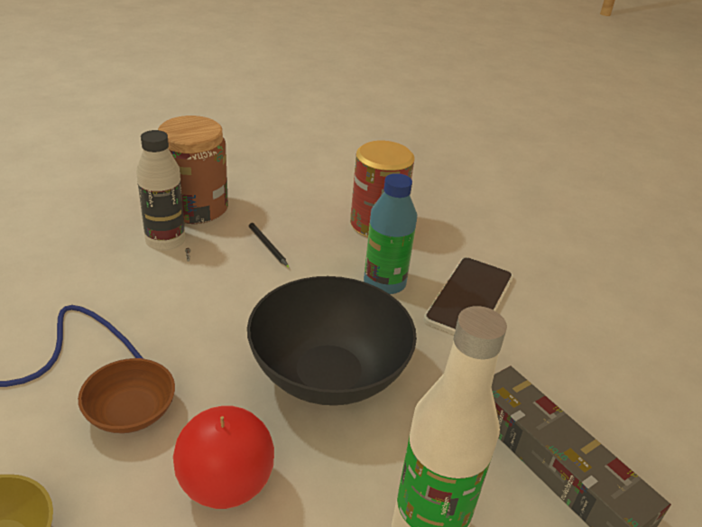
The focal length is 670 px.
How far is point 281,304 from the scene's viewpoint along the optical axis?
697 millimetres

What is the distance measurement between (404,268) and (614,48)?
43.92 inches

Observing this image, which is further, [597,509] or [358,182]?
[358,182]

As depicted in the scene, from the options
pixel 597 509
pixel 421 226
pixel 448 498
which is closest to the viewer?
pixel 448 498

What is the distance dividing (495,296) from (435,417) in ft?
1.21

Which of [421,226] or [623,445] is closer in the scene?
[623,445]

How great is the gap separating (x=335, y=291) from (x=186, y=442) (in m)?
0.25

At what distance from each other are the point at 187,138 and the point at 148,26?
79.0 cm

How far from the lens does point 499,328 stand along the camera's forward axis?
407 mm

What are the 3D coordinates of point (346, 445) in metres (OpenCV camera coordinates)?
(-0.004, 0.166, 0.612)

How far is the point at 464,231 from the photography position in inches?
35.85

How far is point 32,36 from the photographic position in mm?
1366

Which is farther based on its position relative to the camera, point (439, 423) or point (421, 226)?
point (421, 226)

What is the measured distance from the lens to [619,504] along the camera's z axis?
0.54 metres

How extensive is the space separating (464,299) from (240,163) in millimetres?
425

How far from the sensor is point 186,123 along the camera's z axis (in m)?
0.84

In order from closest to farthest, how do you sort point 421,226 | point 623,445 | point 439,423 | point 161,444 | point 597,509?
point 439,423 < point 597,509 < point 161,444 < point 623,445 < point 421,226

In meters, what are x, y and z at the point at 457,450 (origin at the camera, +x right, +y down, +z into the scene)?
(0.071, 0.124, 0.442)

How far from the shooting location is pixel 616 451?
24.83 inches

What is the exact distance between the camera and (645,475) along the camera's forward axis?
612 mm

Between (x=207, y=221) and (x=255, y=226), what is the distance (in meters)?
0.06

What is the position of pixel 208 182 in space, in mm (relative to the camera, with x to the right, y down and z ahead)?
(-179, -102, 841)

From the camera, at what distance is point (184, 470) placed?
0.52m
